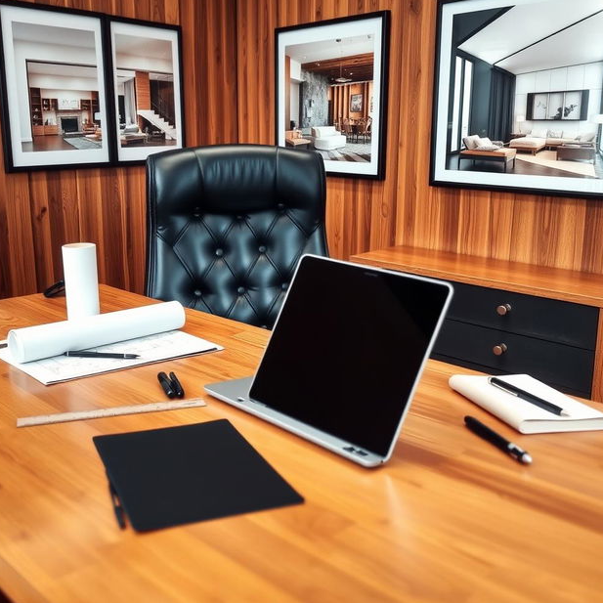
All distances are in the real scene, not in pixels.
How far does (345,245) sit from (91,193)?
53.4 inches

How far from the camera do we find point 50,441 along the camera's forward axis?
42.5 inches

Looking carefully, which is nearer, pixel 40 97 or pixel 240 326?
pixel 240 326

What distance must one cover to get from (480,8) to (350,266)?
7.47 ft

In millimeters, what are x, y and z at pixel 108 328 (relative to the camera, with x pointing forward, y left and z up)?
(1529, 431, -61)

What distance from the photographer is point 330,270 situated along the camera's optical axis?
1.17 m

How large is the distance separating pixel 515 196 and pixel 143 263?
1.99 m

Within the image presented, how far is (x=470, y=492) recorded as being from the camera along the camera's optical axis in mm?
937

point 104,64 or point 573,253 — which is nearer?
point 573,253

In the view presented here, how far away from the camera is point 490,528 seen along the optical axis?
846 mm

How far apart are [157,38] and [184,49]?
196 millimetres

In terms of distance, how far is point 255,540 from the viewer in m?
0.81

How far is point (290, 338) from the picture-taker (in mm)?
1190

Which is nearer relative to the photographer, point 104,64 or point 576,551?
point 576,551

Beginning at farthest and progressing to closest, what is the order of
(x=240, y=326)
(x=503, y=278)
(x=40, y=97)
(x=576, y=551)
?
(x=40, y=97)
(x=503, y=278)
(x=240, y=326)
(x=576, y=551)

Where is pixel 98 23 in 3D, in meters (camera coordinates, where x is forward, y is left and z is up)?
(3.35, 1.00, 1.36)

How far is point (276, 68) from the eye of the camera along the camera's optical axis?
12.7 ft

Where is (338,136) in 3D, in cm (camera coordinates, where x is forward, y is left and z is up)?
(364, -20, 88)

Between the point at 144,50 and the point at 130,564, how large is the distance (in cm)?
332

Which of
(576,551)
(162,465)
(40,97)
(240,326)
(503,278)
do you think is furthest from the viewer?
(40,97)

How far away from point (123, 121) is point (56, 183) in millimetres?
501

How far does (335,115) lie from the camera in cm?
364

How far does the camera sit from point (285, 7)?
3.75 m
